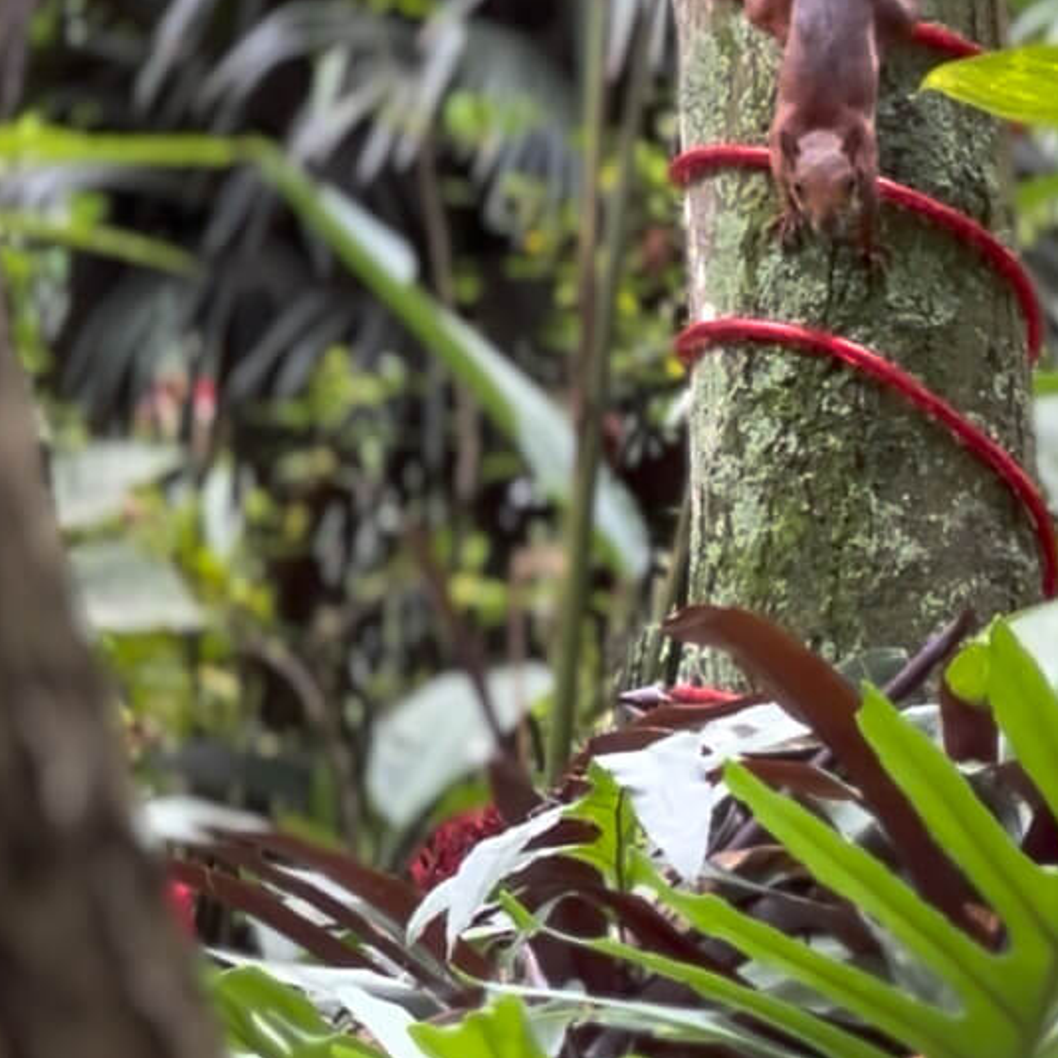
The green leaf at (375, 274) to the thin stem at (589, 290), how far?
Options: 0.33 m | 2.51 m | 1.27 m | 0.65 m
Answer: 0.65 m
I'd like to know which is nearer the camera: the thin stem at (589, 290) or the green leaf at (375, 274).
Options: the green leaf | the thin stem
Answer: the thin stem
